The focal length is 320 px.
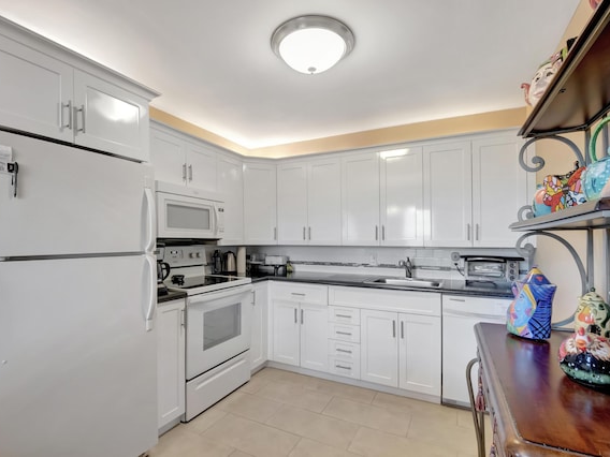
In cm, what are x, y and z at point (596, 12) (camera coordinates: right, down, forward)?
(60, -45, 69)

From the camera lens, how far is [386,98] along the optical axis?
2866mm

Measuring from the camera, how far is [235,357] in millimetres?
2902

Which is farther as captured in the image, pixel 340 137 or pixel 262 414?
pixel 340 137

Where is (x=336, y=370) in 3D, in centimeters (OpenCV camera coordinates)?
(30, 135, 309)

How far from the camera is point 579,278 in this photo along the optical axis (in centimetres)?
174

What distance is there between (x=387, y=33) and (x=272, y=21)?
690mm

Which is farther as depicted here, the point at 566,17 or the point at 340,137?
the point at 340,137

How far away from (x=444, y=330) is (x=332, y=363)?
1.07m

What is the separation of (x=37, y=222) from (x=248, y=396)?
2153 millimetres

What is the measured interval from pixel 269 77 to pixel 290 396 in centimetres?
265

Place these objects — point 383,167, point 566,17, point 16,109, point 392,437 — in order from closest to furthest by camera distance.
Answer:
point 16,109, point 566,17, point 392,437, point 383,167

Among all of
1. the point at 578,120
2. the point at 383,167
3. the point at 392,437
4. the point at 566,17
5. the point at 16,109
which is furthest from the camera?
the point at 383,167

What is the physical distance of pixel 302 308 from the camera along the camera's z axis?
10.7ft

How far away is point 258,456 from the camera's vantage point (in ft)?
6.72

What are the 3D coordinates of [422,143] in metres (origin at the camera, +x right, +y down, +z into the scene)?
(1.12, -0.81, 3.12)

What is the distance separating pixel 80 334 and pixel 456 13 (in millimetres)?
2622

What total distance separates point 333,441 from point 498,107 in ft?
10.4

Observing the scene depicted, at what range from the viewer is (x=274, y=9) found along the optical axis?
173 cm

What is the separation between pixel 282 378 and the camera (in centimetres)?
320

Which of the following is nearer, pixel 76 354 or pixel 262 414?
pixel 76 354

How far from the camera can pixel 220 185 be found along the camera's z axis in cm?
331

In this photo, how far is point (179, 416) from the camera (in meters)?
2.38
